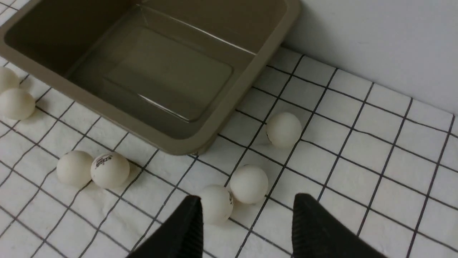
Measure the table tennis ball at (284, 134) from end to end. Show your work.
Physical size: about 4.1 cm
Edge pixels: (278, 113), (289, 147)
Size in the image = sqrt((289 - 278)^2 + (147 - 113)^2) = 36 px
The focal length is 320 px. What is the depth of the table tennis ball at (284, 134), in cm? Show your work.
Distance = focal length * physical size / size in the image = 320 * 4.1 / 36 = 36.4 cm
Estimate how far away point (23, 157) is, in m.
0.407
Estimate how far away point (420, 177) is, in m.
0.358
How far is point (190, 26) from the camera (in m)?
0.483
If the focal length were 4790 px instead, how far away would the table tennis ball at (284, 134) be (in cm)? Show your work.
Distance = focal length * physical size / size in the image = 4790 * 4.1 / 36 = 545.5 cm
